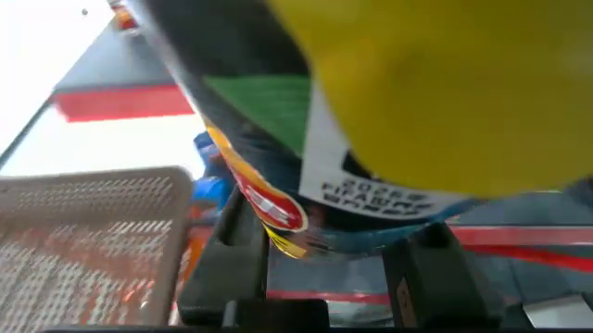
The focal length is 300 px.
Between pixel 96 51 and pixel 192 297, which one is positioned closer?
pixel 192 297

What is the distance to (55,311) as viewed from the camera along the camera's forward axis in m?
0.36

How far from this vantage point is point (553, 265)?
0.92 meters

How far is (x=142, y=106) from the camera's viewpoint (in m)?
0.40

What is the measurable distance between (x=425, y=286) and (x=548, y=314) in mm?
1139

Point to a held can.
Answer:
(372, 139)

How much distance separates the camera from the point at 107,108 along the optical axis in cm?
40.5

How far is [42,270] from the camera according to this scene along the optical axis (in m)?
0.39

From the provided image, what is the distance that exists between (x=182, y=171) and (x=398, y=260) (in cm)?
32.5

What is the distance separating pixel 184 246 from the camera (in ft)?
1.05

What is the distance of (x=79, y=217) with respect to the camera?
41.6 centimetres

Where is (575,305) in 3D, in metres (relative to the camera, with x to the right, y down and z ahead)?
(0.812, 0.385, 0.886)

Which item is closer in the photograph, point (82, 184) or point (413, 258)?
point (413, 258)

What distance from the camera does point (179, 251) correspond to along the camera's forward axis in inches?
12.37

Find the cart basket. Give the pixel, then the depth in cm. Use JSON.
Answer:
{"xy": [93, 241], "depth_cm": 39.8}

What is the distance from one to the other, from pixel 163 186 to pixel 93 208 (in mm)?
115

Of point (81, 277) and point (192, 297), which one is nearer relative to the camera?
point (192, 297)

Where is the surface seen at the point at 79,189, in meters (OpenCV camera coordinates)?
(-0.278, 0.022, 0.397)

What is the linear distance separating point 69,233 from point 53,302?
0.09 meters
